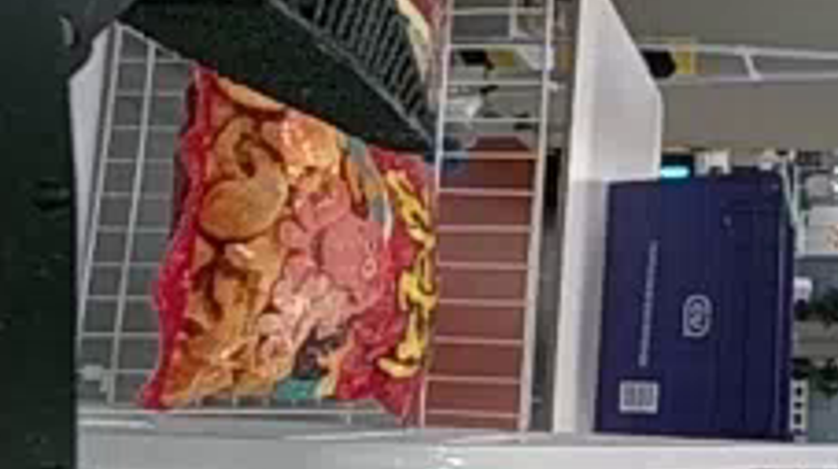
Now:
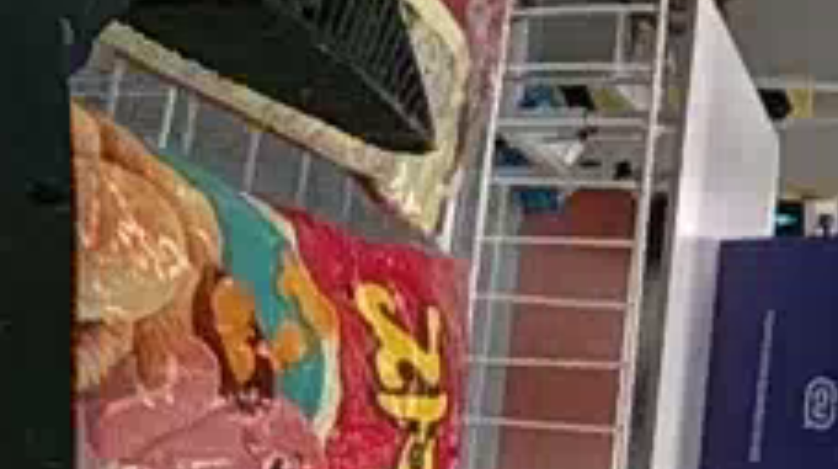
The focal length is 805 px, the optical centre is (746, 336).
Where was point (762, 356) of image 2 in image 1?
[647, 279]
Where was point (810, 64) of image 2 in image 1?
[694, 29]
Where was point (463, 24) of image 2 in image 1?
[428, 21]
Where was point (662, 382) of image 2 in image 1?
[562, 299]
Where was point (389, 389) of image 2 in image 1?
[408, 223]
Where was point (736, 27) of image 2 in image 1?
out of view
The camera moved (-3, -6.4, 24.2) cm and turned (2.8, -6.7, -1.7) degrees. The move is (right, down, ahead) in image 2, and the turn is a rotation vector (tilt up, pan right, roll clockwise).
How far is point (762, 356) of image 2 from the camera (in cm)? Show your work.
Same point in image 1: (647, 279)
Lens distortion: small
Corrected for the turn = (647, 279) rotated by (-2.8, 6.7, 1.7) degrees = (743, 317)
Parallax in y = 317 - 356 = -39 px
Pixels from centre = 317 - 336 = -19 px
Depth = (focal length × move down - pixels from centre × move ahead) / parallax = (805 × (-6.4) - (-19) × 24.2) / (-39) = (-5152 - (-459.8)) / (-39) = -4692.2 / (-39) = 120.3 cm
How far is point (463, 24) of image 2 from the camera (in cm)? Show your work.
Same point in image 1: (428, 21)
Lens distortion: small
Corrected for the turn = (428, 21) rotated by (-2.8, 6.7, 1.7) degrees = (545, 69)
Parallax in x = 545 - 463 = 82 px
Pixels from centre = 545 - 746 = -201 px
Depth = (focal length × move right - pixels from centre × move ahead) / parallax = (805 × (-3) - (-201) × 24.2) / 82 = (-2415 - (-4864.2)) / 82 = 2449.2 / 82 = 29.9 cm
